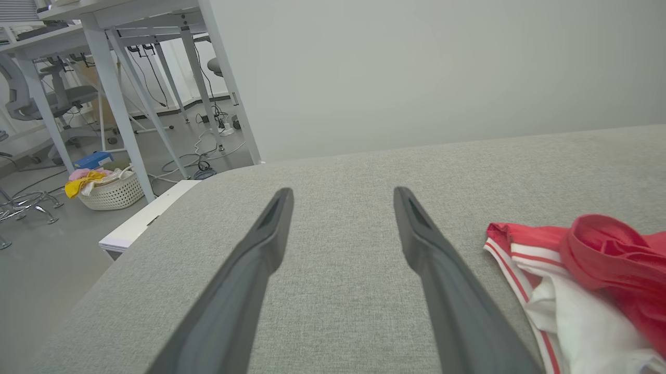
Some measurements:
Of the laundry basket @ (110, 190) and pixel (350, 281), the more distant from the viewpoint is the laundry basket @ (110, 190).
